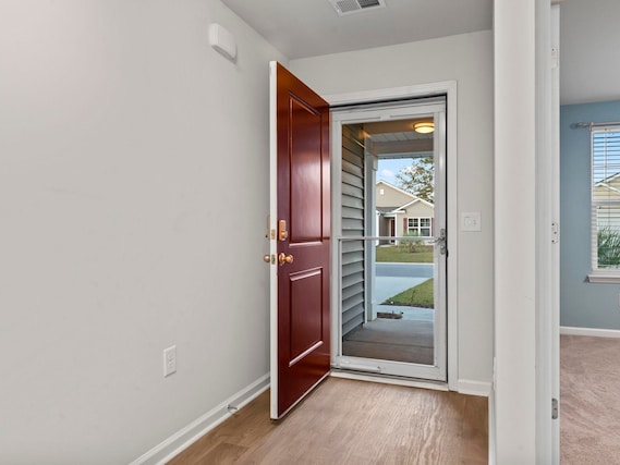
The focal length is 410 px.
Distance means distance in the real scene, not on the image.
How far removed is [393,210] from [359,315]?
847 mm

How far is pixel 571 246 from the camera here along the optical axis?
408 cm

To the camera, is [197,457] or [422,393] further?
[422,393]

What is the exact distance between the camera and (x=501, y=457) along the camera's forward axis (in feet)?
4.75

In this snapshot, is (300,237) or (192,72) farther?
(300,237)

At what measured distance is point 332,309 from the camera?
10.3ft

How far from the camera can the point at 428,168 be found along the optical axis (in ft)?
9.59

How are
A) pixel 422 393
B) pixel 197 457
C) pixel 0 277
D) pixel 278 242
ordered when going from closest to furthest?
pixel 0 277, pixel 197 457, pixel 278 242, pixel 422 393

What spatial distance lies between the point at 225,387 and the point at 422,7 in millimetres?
2432

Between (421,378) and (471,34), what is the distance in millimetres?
2338

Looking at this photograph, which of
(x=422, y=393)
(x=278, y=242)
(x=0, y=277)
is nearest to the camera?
(x=0, y=277)

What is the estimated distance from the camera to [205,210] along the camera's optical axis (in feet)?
7.15

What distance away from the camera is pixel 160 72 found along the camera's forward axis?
1.89m

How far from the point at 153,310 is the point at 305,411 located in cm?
111

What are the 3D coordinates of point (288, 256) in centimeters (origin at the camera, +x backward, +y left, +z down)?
(-234, 12, 14)

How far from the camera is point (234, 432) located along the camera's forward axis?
2131 millimetres

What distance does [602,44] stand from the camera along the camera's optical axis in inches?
110

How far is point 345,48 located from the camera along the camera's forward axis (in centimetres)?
292

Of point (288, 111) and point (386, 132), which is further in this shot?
point (386, 132)

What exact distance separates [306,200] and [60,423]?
65.7 inches

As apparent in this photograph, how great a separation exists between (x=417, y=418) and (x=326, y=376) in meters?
0.81

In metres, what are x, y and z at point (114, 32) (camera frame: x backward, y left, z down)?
(-1.65, 0.77, -0.79)

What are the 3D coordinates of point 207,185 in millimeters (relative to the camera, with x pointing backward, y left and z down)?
(-2199, 539, -248)
